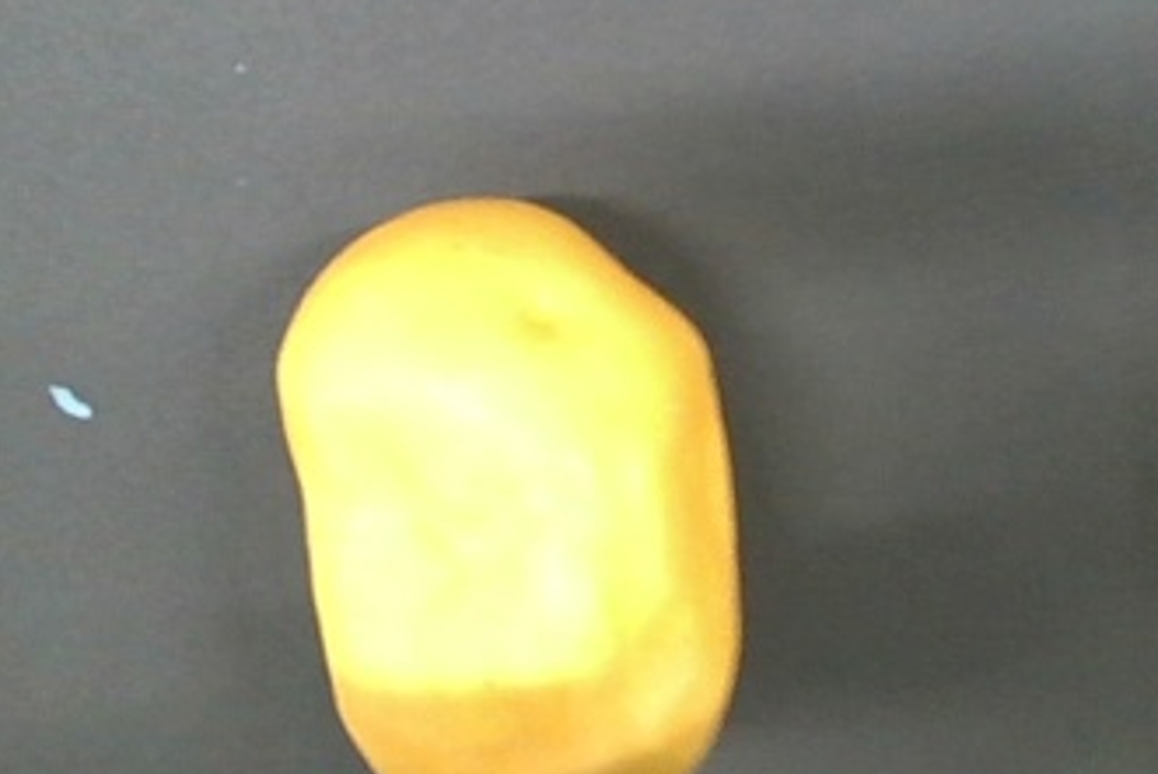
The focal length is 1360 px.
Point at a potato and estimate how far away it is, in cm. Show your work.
Pixel: (512, 534)
Edges: (310, 566), (734, 492)
Size in pixels = √((734 − 310)² + (566 − 492)²) = 430 px
Real size ≈ 5.9 cm
Distance from the camera = focal length × real size ÷ size in pixels = 1360 × 5.9 ÷ 430 = 18.7 cm
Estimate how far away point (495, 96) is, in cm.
20.7
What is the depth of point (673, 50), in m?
0.208
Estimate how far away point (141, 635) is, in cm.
22.6
